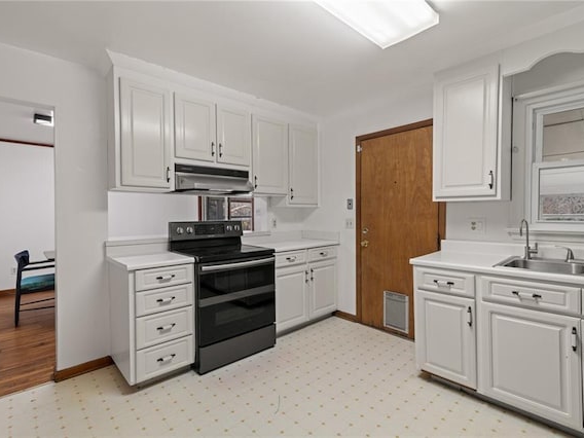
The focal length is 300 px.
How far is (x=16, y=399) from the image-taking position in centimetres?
199

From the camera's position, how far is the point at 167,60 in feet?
7.40

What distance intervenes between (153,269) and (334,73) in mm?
2105

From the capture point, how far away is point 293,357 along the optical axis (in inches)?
103

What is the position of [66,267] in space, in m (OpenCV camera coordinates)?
(-1.70, 0.37, 2.26)

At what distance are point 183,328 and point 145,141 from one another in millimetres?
1455

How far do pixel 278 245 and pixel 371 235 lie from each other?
100 centimetres

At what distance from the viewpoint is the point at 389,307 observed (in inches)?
123

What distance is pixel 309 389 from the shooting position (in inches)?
84.3

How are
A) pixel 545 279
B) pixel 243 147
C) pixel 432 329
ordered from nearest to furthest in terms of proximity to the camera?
pixel 545 279 → pixel 432 329 → pixel 243 147

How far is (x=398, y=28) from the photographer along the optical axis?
188cm

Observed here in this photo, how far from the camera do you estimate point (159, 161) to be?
239 centimetres

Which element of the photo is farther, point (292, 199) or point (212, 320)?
point (292, 199)

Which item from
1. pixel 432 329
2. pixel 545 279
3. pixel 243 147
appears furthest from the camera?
pixel 243 147

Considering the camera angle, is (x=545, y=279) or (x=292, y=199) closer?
(x=545, y=279)

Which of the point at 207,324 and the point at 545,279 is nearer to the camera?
the point at 545,279

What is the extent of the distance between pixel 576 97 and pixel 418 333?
195 cm

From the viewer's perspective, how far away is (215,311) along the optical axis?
2382mm

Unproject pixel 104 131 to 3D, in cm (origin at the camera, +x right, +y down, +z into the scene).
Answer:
(-151, -71, 242)

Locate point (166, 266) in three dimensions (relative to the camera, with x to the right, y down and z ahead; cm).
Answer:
(-91, 35, 218)

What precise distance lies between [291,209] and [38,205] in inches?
164

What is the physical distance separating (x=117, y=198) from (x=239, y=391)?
1982 millimetres

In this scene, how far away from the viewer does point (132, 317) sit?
203 centimetres
